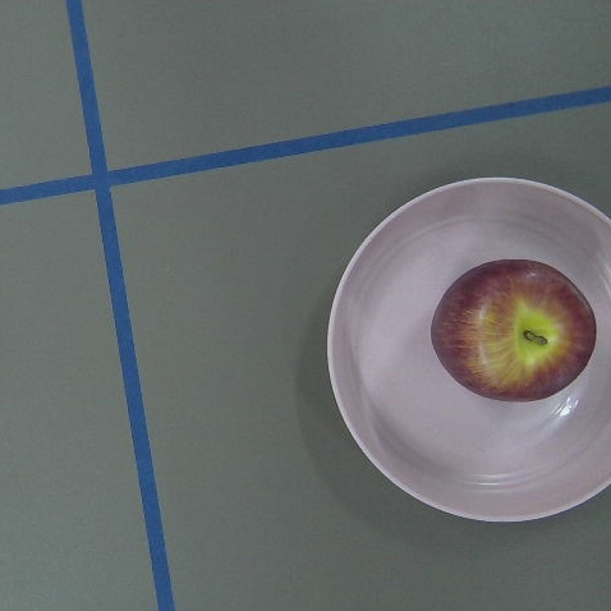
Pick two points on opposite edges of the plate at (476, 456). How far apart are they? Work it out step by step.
Actual size ≈ 20.1 cm
Edge pixels: (487, 178), (487, 520)
Size in pixels = 520 - 178 = 342 px
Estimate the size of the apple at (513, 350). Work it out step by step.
Actual size ≈ 7.4 cm
Edge pixels: (513, 260), (513, 400)
Size in pixels = 400 - 260 = 140 px
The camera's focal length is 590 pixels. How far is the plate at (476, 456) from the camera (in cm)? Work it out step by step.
Depth = focal length * actual size / size in pixels = 590 * 20.1 / 342 = 34.7 cm
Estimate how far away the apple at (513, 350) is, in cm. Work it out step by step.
Depth = focal length * actual size / size in pixels = 590 * 7.4 / 140 = 31.2 cm
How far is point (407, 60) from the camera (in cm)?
38.4
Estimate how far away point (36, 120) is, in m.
0.389
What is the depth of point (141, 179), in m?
0.386
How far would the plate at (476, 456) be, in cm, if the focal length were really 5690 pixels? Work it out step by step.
Depth = focal length * actual size / size in pixels = 5690 * 20.1 / 342 = 334.4 cm
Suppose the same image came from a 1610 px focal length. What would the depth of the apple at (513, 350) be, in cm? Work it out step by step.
Depth = focal length * actual size / size in pixels = 1610 * 7.4 / 140 = 85.1 cm
